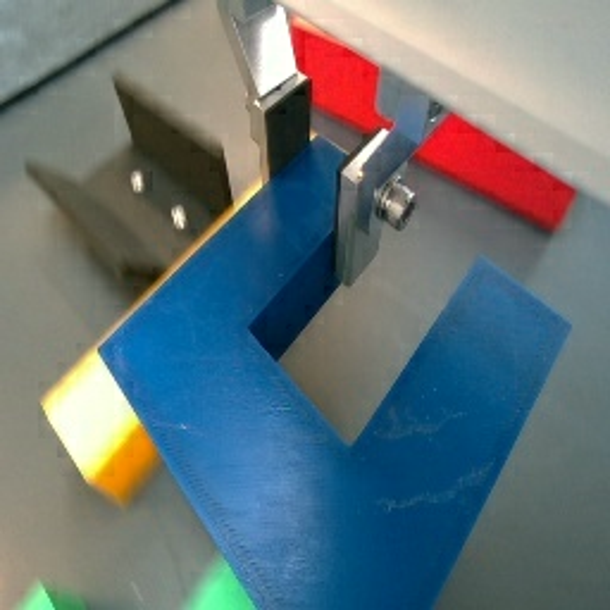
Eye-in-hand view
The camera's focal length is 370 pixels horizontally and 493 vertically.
is the camera less than 0.2 metres away from the spot at (327, 279) Answer: Yes.
Report the depth difference of the spot at (380, 320) with respect to the spot at (260, 360). [m] Answer: 0.111
Give the depth of the spot at (530, 463) relative to the camera. [m] Answer: 0.188
